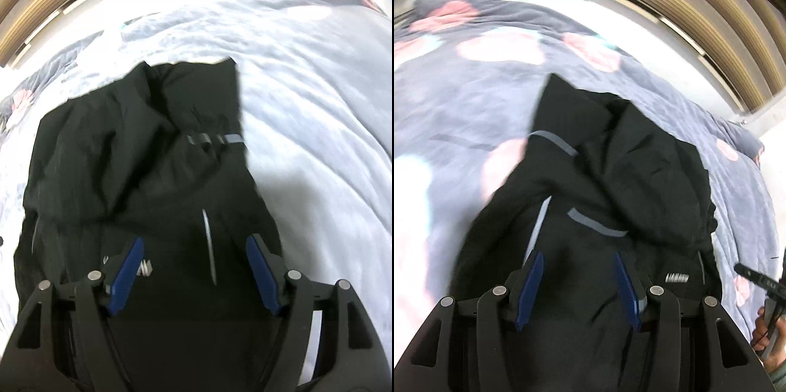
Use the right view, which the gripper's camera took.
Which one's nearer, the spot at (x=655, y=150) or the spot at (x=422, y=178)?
The spot at (x=422, y=178)
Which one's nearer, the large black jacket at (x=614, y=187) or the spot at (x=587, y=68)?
The large black jacket at (x=614, y=187)
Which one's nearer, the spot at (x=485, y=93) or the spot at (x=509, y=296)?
The spot at (x=509, y=296)
